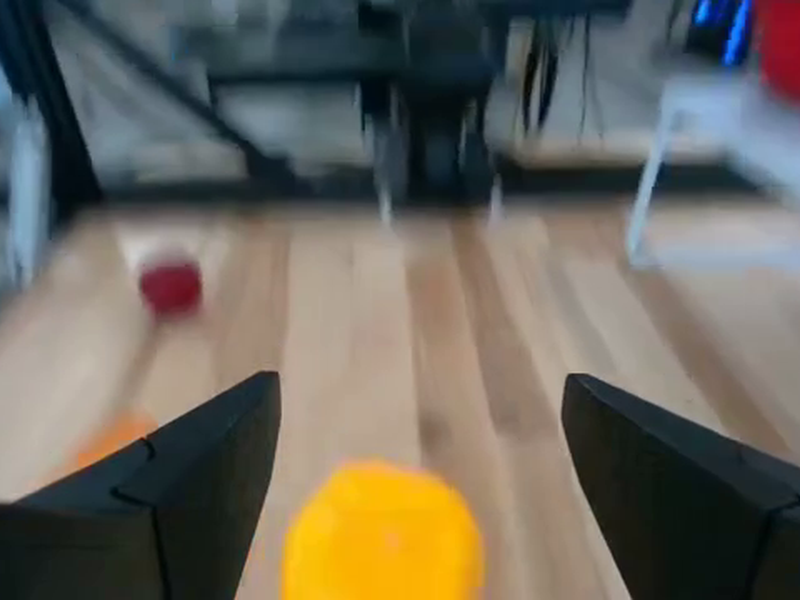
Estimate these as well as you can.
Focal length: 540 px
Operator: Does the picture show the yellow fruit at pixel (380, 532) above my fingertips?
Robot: no
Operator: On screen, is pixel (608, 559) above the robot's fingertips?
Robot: no
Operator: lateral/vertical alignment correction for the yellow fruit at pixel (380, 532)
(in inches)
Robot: left: 0.3 in; down: 3.1 in
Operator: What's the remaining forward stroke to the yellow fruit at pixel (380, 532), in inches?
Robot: 1.8 in
